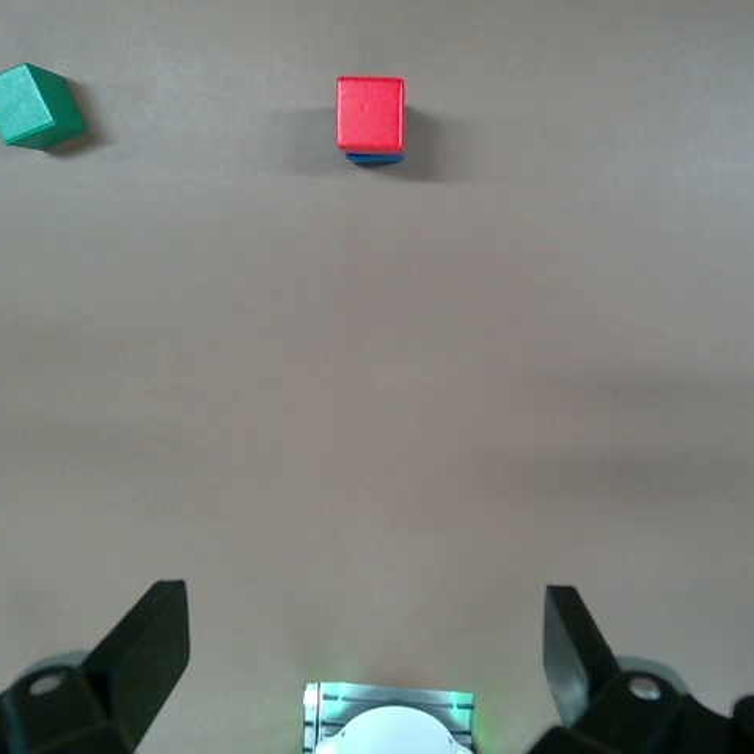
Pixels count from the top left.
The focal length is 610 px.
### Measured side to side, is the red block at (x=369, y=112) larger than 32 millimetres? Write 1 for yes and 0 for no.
1

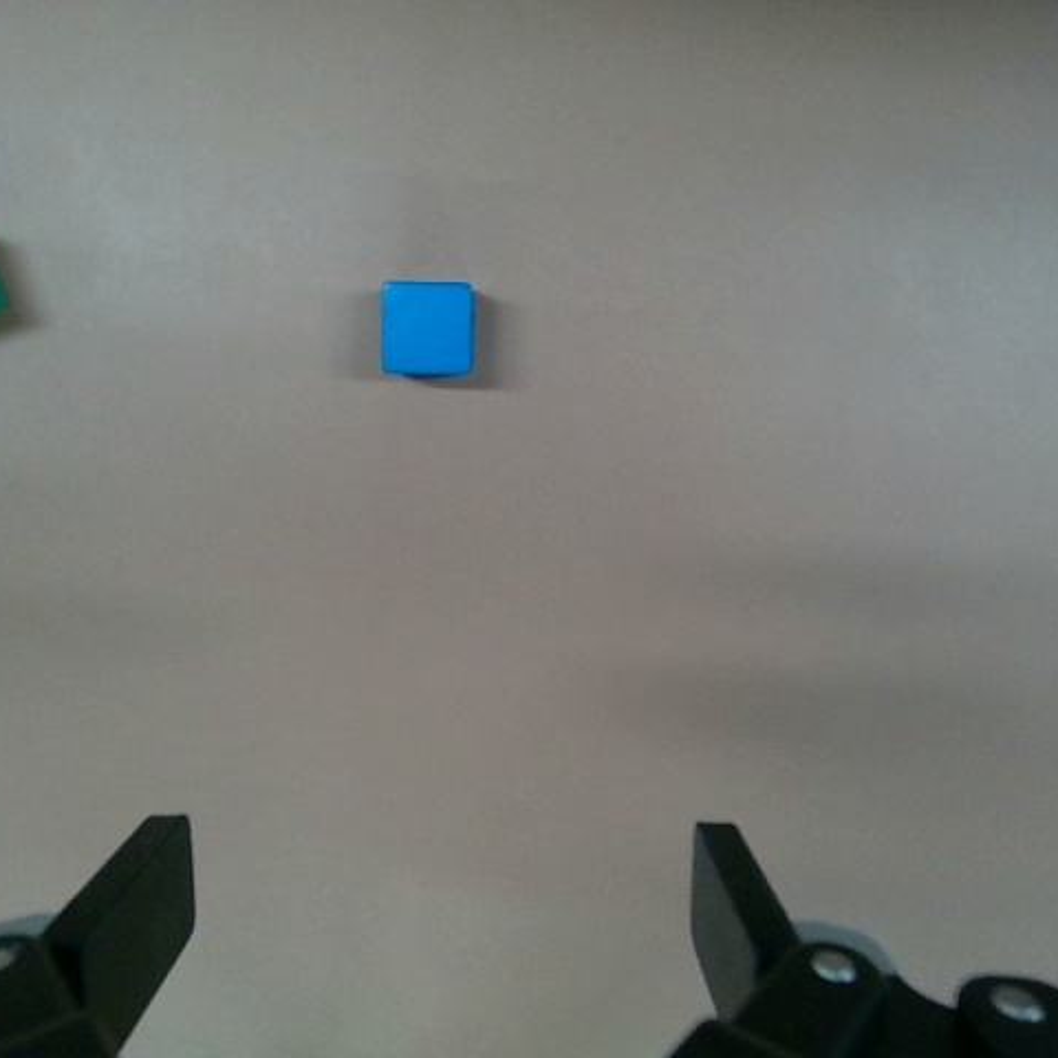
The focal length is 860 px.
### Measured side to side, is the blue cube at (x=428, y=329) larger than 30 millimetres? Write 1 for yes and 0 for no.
1

